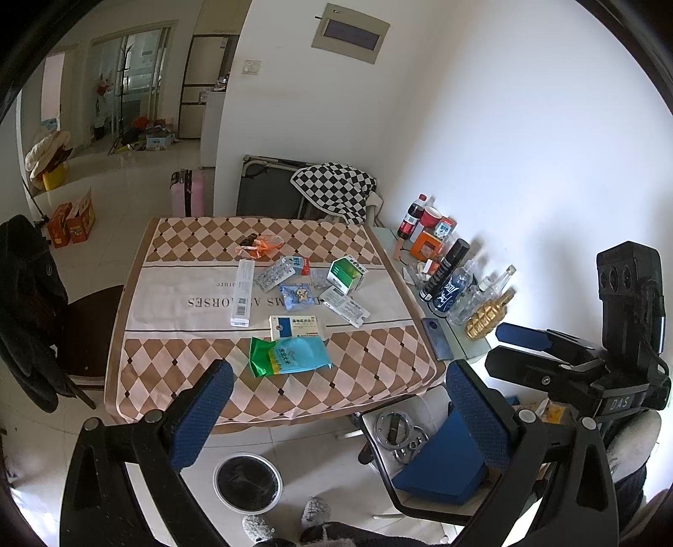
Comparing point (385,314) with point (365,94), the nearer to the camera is point (385,314).
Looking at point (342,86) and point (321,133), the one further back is point (321,133).
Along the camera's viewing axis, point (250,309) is 59.6 cm out.
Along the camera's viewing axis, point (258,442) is 100.1 cm out.
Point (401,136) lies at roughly 122.4 cm from the camera.
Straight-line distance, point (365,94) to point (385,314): 123.9 cm.
